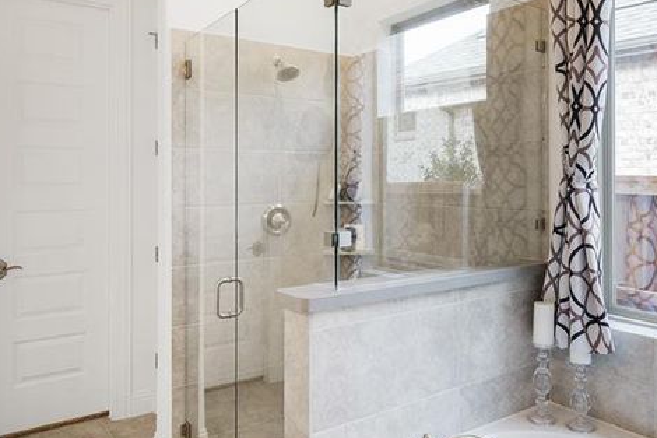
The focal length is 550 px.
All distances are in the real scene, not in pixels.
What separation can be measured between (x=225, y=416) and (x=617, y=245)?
1694 millimetres

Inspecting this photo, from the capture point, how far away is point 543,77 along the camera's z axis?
2.06 metres

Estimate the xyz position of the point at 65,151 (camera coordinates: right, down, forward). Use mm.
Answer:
(-1392, -373, 3123)

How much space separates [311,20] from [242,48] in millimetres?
551

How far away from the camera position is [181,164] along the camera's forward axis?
2.63 meters

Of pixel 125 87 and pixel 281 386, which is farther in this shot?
pixel 125 87

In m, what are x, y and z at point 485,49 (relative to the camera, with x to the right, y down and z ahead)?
(0.60, -0.64, 1.99)

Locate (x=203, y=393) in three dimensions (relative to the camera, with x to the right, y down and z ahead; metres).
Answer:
(-0.54, 0.76, 2.58)

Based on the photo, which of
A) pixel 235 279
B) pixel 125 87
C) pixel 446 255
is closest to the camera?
pixel 446 255

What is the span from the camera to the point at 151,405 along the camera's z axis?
11.2 ft

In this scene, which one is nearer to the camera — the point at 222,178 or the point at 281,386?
the point at 281,386

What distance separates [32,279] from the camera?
3110 millimetres

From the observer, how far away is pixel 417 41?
192 cm

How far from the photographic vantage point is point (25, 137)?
3.03m

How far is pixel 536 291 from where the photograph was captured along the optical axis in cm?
204

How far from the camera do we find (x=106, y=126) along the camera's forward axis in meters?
3.20

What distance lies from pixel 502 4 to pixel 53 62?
236 cm

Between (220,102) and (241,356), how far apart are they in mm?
1064

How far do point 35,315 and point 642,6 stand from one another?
126 inches

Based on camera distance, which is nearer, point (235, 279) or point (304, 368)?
point (304, 368)

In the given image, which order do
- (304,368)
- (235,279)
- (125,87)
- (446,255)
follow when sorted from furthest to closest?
(125,87)
(235,279)
(446,255)
(304,368)

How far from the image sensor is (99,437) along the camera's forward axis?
314 centimetres

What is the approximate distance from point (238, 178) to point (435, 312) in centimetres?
103
